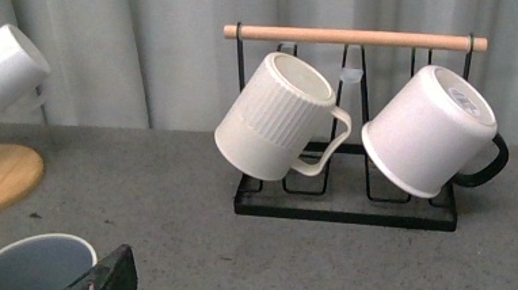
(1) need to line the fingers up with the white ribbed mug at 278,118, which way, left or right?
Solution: left
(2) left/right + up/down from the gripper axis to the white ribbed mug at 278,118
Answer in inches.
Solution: left 1.2in and down 6.0in
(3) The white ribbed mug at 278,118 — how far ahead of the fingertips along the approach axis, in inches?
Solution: approximately 13.5in
